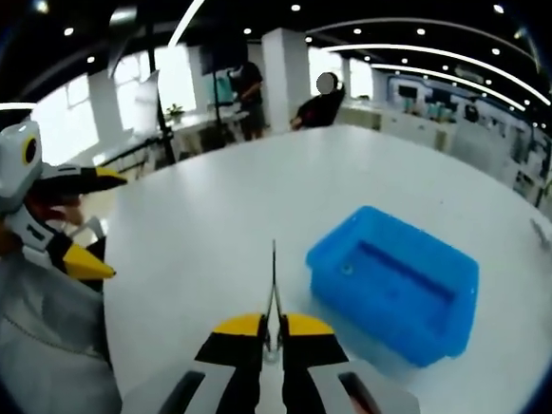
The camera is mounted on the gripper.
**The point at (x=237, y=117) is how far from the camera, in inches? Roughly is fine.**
about 80 in

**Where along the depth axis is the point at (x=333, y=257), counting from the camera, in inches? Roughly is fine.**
about 8 in

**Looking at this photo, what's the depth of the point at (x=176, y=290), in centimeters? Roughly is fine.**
about 20 cm

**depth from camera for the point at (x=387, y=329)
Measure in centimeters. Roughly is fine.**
about 13 cm

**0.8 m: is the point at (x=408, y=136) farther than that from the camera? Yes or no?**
yes

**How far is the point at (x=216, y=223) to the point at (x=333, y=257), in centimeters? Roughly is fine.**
about 19 cm

